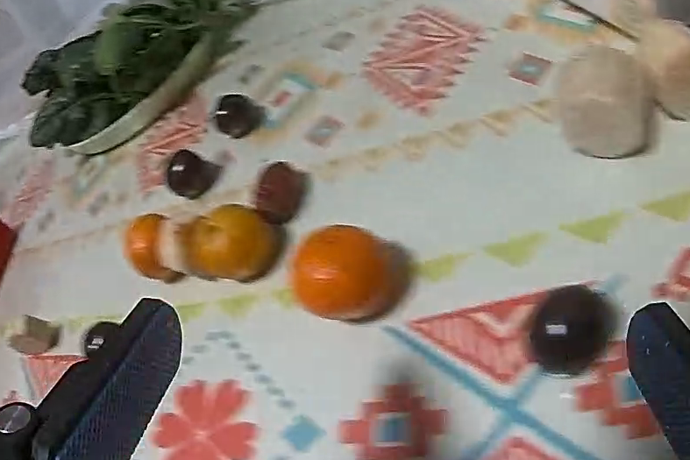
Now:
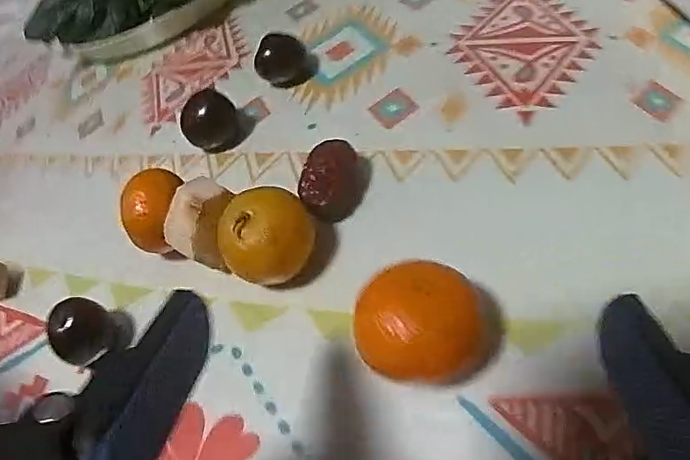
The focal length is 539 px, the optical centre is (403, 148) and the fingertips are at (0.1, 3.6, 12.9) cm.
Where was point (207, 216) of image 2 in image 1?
[188, 237]
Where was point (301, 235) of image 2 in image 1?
[256, 234]
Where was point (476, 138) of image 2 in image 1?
[387, 136]
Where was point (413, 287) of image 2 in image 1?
[324, 243]
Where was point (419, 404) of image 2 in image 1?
[357, 339]
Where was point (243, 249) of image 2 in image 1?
[213, 251]
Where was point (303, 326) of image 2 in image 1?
[270, 303]
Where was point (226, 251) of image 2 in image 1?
[203, 258]
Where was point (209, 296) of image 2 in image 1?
[201, 301]
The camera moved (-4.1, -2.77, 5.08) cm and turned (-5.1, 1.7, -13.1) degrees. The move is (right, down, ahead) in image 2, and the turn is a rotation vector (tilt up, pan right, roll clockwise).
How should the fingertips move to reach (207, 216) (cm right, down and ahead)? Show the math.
In image 1: (188, 237)
Lens distortion: significant, but it mostly cancels in the depth
Without the rotation = (188, 237) rotated by (5.1, -1.7, 13.1) degrees = (162, 137)
Shift in y = 137 - 216 = -79 px
Pixels from centre = 137 - 148 = -11 px
Depth = (focal length * move down - pixels from centre * move ahead) / shift = (539 * (-2.77) - (-11) * 5.08) / (-79) = (-1493.03 - (-55.88)) / (-79) = -1437.15 / (-79) = 18.2 cm
Right of the camera ~ -6.9 cm
Down from the camera ~ 2.4 cm
From the fingertips = (right, down, depth) - fingertips = (-6.9, 2.4, 18.2) - (0.1, 3.6, 12.9) = (-7.0, -1.2, 5.3) cm
Would closing now pinch that exact spot? no
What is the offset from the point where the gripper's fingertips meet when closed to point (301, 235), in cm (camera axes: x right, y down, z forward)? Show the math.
In image 1: (256, 234)
Lens distortion: small
Without the rotation = (256, 234) rotated by (5.1, -1.7, 13.1) degrees = (230, 149)
Shift in y = 149 - 235 = -86 px
Pixels from centre = 149 - 148 = 1 px
Depth = (focal length * move down - pixels from centre * move ahead) / shift = (539 * (-2.77) - 1 * 5.08) / (-86) = (-1493.03 - 5.08) / (-86) = -1498.11 / (-86) = 17.4 cm
Right of the camera = (x - centre x) * depth / focal length = (301 - 403) * 17.4 / 539 = -3.3 cm
Down from the camera = (y - centre y) * depth / focal length = (235 - 148) * 17.4 / 539 = 2.8 cm
From the fingertips = (right, down, depth) - fingertips = (-3.3, 2.8, 17.4) - (0.1, 3.6, 12.9) = (-3.4, -0.8, 4.5) cm
Would closing now pinch that exact spot? no
